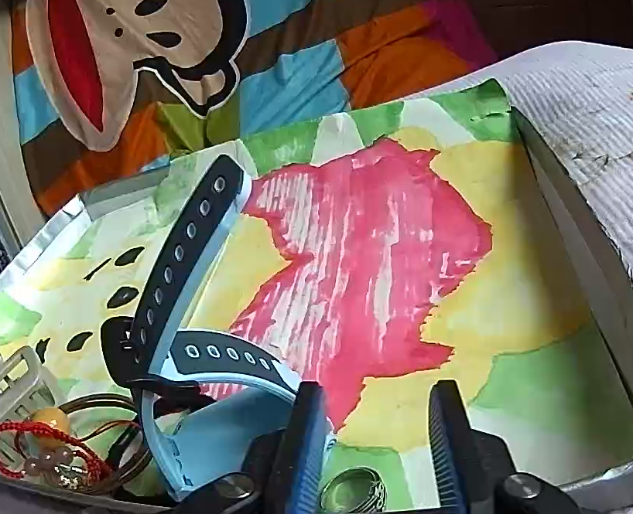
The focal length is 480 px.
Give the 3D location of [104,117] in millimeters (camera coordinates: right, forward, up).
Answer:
(-558, 1118, 364)

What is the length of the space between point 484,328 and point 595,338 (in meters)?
0.04

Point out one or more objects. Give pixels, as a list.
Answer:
- blue watch (213, 381)
- metal ring (355, 488)

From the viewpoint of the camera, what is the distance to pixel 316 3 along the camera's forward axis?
3.748 feet

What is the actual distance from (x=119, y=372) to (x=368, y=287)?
13.0 cm

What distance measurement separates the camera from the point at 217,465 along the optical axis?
13.0 centimetres

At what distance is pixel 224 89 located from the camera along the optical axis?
1194 mm

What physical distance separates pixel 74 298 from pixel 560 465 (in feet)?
0.94

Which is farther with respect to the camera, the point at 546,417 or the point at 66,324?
the point at 66,324

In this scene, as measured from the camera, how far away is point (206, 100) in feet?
3.94

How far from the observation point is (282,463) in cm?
8.6

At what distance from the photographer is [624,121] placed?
0.23 meters

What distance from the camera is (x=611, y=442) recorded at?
0.353 feet

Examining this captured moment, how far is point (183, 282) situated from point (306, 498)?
5.0 centimetres

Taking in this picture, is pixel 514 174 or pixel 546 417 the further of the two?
pixel 514 174

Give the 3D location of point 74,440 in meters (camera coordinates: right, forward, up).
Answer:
(-0.096, 0.158, -0.069)

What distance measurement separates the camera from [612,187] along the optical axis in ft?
0.63

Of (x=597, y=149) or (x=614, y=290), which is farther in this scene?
(x=597, y=149)
